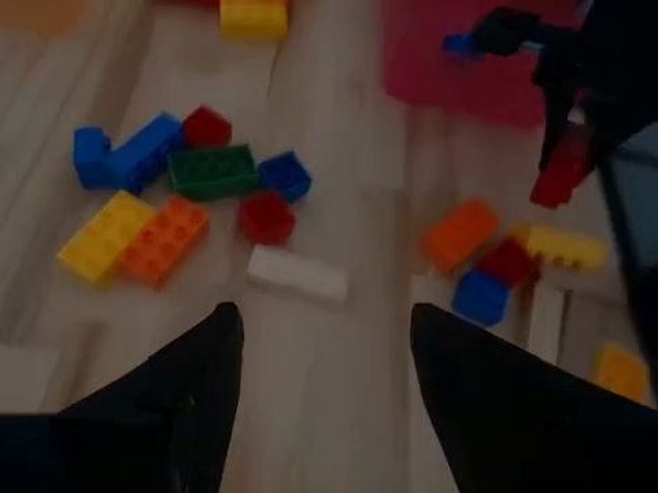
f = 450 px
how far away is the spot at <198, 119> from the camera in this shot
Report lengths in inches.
13.6 inches

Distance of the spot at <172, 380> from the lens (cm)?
6.5 centimetres

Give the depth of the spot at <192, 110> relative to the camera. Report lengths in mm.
379 millimetres

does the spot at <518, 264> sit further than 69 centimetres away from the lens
no

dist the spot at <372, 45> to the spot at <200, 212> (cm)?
28.5 centimetres

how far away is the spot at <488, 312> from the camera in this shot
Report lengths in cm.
33.5 centimetres

